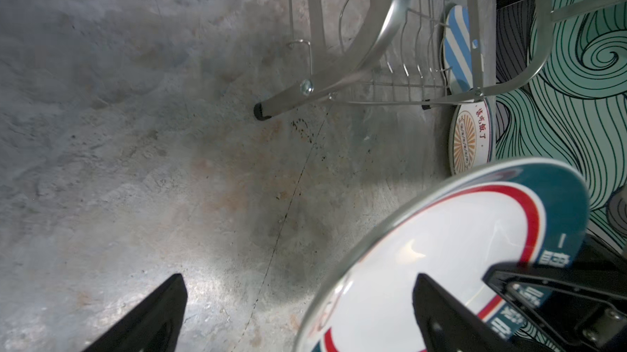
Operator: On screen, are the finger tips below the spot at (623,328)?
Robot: No.
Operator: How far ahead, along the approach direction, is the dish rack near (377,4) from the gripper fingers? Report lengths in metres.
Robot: It's 0.055 m.
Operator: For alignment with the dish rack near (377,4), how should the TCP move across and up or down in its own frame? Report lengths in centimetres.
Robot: You'd move 3.5 cm to the right and 9.4 cm up.
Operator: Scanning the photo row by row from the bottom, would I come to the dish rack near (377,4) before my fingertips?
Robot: No.
